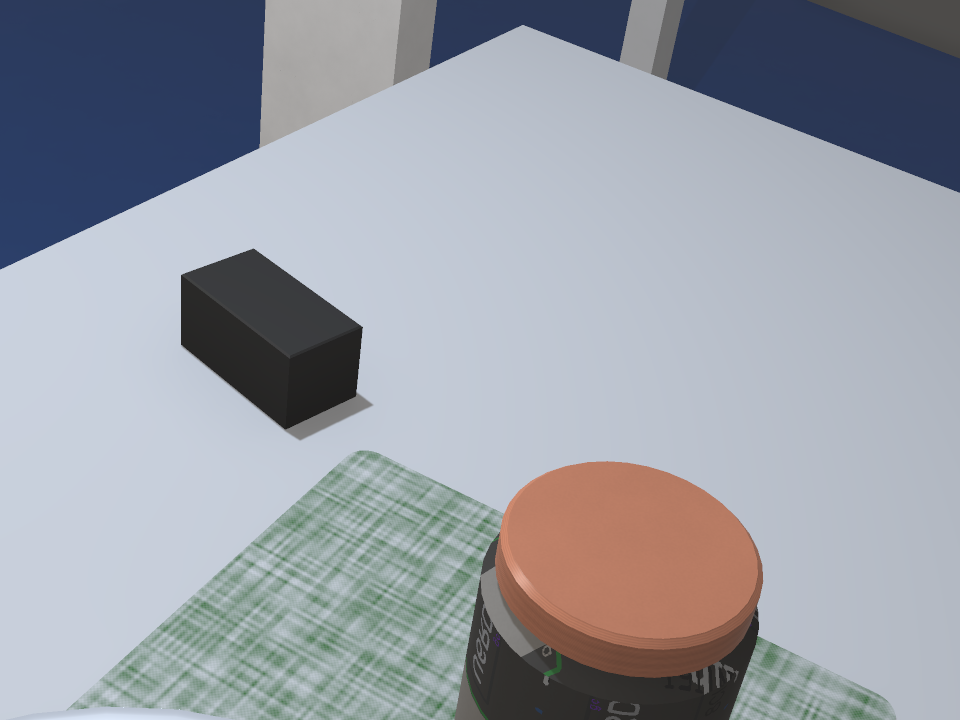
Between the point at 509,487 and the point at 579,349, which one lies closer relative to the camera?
the point at 509,487

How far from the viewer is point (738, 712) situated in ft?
1.611

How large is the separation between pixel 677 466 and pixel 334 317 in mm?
162

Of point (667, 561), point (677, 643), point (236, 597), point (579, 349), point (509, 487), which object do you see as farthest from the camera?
point (579, 349)

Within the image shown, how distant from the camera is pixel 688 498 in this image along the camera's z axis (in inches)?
16.16

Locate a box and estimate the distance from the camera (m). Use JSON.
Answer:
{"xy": [270, 337], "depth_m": 0.572}

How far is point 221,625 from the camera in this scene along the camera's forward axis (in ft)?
1.616

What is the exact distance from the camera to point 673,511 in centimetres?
40.5

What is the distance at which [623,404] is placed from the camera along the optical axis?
633 millimetres

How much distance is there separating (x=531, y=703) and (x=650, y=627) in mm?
43

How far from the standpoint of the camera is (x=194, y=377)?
0.607m

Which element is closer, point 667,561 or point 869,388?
point 667,561

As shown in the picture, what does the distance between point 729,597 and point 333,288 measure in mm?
347

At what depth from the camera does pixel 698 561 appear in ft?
1.275

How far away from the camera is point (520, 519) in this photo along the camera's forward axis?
1.290ft

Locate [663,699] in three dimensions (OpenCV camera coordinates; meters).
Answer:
(0.049, 0.092, 0.371)

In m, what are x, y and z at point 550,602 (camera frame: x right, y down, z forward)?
(0.019, 0.065, 0.368)

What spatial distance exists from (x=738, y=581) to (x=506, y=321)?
1.010ft
